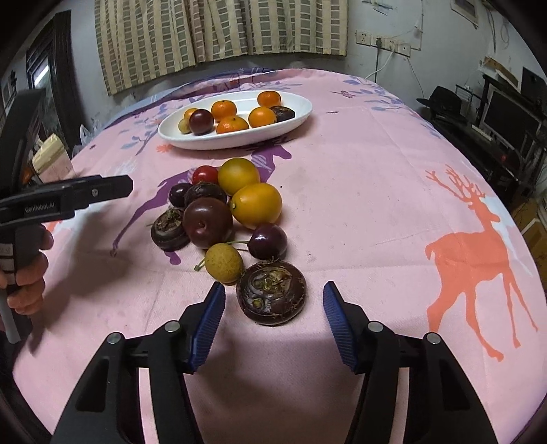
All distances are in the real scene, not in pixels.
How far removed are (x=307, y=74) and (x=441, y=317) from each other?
0.730 metres

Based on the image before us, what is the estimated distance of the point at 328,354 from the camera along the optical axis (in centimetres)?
10.4

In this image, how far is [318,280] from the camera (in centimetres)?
13.6

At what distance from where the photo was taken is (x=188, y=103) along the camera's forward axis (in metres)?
0.456

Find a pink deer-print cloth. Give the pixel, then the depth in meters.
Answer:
(376, 164), 0.220 meters

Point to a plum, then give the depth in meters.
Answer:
[208, 222], 0.141 meters

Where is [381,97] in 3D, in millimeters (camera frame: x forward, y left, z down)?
(404, -271, -343)

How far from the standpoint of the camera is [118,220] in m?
0.193

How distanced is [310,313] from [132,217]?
204 mm

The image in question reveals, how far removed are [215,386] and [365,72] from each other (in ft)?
4.414

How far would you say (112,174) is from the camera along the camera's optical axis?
0.872 feet

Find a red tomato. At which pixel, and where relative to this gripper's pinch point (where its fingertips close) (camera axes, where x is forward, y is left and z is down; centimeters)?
[205, 175], offset (6.2, 6.8, -9.2)

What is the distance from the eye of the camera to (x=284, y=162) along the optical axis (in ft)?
0.763

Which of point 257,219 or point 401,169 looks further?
point 401,169

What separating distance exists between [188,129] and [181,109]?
0.092m

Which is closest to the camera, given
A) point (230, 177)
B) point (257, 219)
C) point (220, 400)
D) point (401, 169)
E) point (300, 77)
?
point (220, 400)

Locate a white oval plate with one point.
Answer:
(301, 113)

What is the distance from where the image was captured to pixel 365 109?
1.121 feet

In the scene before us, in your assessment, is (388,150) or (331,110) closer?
(388,150)

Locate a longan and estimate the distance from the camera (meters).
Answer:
(224, 263), 0.130 meters

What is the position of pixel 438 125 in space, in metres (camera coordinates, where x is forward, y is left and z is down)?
(0.765, -0.878, -0.575)

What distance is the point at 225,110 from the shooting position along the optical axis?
0.302 meters
